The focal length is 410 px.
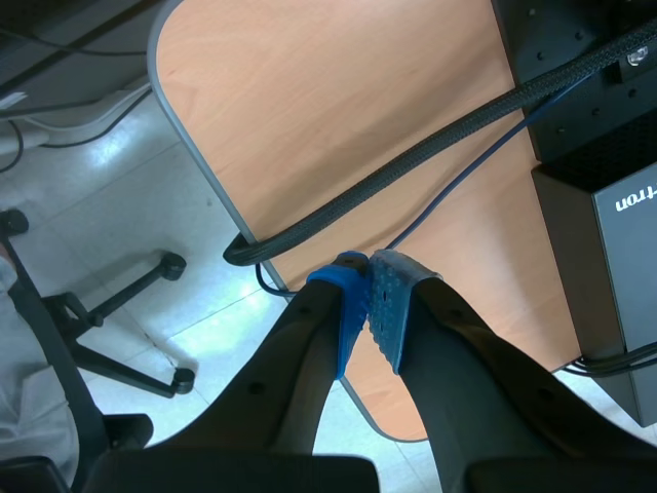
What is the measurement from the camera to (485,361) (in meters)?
0.073

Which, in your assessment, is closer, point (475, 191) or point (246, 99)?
point (246, 99)

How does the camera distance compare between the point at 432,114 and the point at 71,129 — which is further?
the point at 71,129

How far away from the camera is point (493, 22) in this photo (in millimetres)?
288

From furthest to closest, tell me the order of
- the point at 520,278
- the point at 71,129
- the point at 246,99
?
1. the point at 71,129
2. the point at 520,278
3. the point at 246,99

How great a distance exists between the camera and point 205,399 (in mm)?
1309

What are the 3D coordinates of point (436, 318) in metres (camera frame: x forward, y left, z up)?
(0.088, -0.023, -0.014)

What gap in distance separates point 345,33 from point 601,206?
21.1 centimetres

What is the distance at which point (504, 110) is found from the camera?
0.915 feet

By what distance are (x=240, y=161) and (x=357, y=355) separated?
20.9 centimetres

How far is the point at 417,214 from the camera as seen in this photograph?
1.113ft

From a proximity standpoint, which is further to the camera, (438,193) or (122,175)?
(122,175)

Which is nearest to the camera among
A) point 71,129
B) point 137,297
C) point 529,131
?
point 529,131

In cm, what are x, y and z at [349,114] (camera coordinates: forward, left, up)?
(30.2, -1.3, 10.5)

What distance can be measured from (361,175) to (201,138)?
12.4cm

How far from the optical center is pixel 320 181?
31.9cm

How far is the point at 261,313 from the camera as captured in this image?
1203 mm

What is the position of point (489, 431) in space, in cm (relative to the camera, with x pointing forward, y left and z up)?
(7.0, -2.7, -3.1)

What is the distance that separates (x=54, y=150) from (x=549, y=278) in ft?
3.595

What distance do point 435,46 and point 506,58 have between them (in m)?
0.056

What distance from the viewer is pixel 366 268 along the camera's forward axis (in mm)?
122

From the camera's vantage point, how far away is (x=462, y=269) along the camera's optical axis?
1.195ft

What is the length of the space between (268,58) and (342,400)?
1.211 meters
